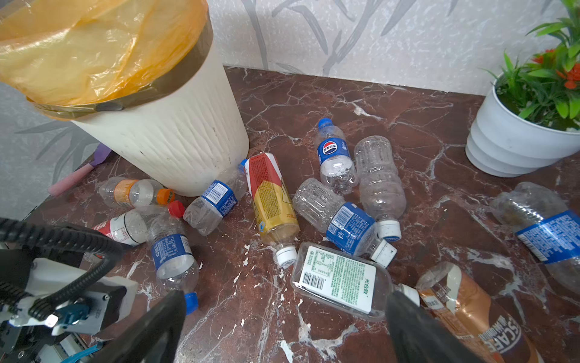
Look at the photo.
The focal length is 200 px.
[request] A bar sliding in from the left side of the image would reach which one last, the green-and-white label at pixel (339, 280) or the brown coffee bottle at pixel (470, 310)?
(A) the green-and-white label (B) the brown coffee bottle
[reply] B
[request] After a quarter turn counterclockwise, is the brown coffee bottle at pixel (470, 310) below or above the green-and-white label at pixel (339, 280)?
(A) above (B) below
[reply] A
